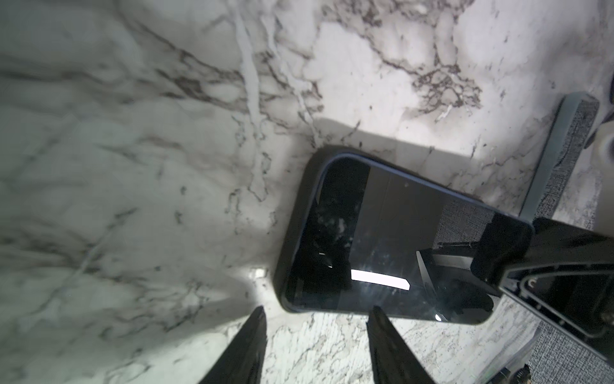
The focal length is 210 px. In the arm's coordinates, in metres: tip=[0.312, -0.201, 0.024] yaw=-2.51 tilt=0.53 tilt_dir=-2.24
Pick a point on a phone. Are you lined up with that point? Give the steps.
Phone: at (393, 243)
Going straight down, the gripper lands at: (306, 310)
Offset right in the picture: about 0.047 m
Offset up in the picture: about 0.022 m
Picture right, in the arm's axes = (cos(yaw), sin(yaw)) = (cos(-2.51), sin(-2.51)) = (-0.807, -0.590)
Picture up, in the arm's axes = (-sin(yaw), cos(yaw)) = (0.590, -0.807)
Move = offset right * picture right + offset up * picture up = 0.047 * (-0.807, -0.590) + 0.022 * (0.590, -0.807) = (-0.025, -0.045) m
Target = tip + move = (0.312, -0.201) + (-0.025, -0.045) = (0.287, -0.246) m
Distance to move = sqrt((-0.025)^2 + (-0.045)^2) = 0.051 m
Lined up (within 0.02 m)? 0.051 >= 0.02, so no
